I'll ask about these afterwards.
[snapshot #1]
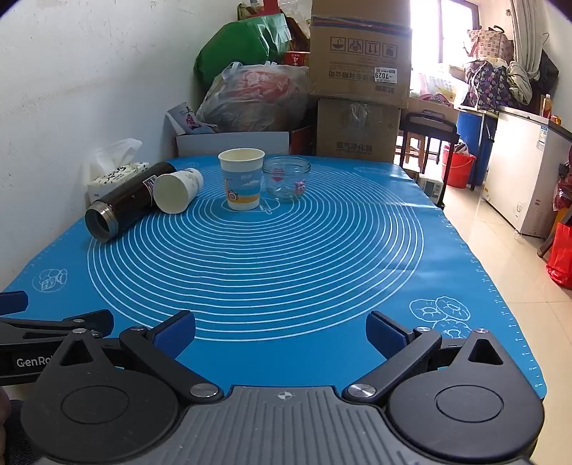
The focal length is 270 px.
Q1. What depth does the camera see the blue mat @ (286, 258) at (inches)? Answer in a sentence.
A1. The blue mat @ (286, 258) has a depth from the camera of 12.1 inches.

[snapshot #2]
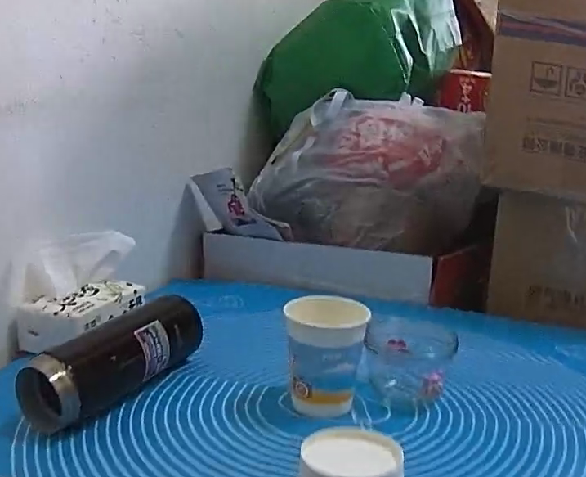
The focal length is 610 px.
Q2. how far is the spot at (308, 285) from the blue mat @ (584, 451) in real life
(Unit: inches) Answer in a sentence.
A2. The vector from the blue mat @ (584, 451) to the spot at (308, 285) has a length of 19.9 inches.

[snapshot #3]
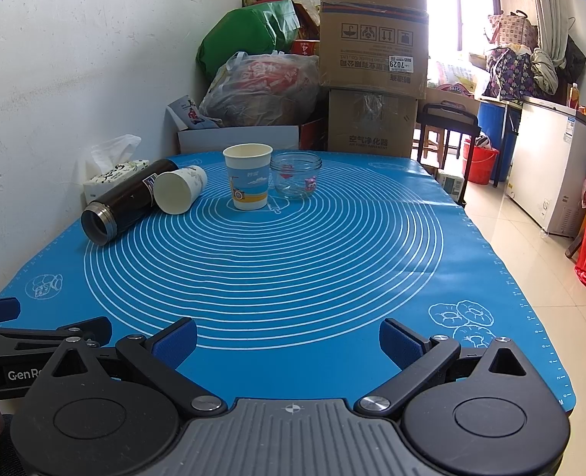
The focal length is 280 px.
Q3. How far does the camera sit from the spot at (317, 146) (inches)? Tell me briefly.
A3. The spot at (317, 146) is at a depth of 32.1 inches.

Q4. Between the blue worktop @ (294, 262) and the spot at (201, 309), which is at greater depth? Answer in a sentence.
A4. For the blue worktop @ (294, 262) versus the spot at (201, 309), the deeper object is the blue worktop @ (294, 262).

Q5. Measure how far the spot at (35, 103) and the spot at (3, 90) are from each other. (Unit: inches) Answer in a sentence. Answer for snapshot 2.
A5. The Euclidean distance from the spot at (35, 103) to the spot at (3, 90) measures 2.0 inches.

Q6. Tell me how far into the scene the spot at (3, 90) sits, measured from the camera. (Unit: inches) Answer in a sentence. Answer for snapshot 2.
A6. The camera sees the spot at (3, 90) at a depth of 22.6 inches.

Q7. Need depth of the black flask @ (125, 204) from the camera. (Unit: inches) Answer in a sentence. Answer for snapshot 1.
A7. The camera sees the black flask @ (125, 204) at a depth of 13.4 inches.

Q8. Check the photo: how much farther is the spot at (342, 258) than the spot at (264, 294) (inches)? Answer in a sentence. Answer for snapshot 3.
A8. Relative to the camera, the spot at (342, 258) is deeper than the spot at (264, 294) by 1.8 inches.

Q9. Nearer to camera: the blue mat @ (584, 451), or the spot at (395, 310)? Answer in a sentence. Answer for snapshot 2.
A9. Comparing how far the blue mat @ (584, 451) and the spot at (395, 310) are from the camera, the nearer is the blue mat @ (584, 451).

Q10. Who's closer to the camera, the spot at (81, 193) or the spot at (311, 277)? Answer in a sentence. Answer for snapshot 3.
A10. Of the spot at (81, 193) and the spot at (311, 277), the lower depth value goes to the spot at (311, 277).

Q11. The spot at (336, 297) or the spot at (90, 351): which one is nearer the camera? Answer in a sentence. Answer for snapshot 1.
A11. Comparing how far the spot at (336, 297) and the spot at (90, 351) are from the camera, the nearer is the spot at (90, 351).

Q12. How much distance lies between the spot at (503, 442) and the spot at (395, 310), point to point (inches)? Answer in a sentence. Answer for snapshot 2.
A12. The segment joining the spot at (503, 442) and the spot at (395, 310) has a length of 13.8 inches.

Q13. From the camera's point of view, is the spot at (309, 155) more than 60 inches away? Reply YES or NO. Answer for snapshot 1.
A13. NO

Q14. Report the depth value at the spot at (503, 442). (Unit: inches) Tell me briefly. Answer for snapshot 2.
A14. The spot at (503, 442) is at a depth of 17.4 inches.

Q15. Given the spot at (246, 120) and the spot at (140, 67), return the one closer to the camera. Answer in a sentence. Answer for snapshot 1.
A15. When the spot at (246, 120) and the spot at (140, 67) are compared by distance to the camera, the closer is the spot at (140, 67).

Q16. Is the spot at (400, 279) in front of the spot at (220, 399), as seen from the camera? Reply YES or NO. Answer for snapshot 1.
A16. NO

